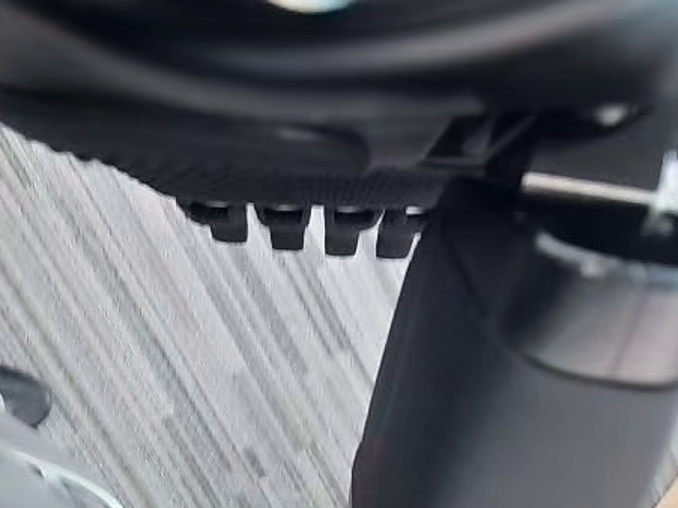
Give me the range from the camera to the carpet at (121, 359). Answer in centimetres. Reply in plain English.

Close to 52.7 cm.

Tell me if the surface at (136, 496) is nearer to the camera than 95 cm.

yes

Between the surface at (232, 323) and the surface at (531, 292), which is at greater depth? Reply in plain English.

The surface at (232, 323), I'd say.

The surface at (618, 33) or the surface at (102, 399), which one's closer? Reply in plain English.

The surface at (618, 33), it seems.

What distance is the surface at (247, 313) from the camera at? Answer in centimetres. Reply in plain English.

Around 61.0 cm.

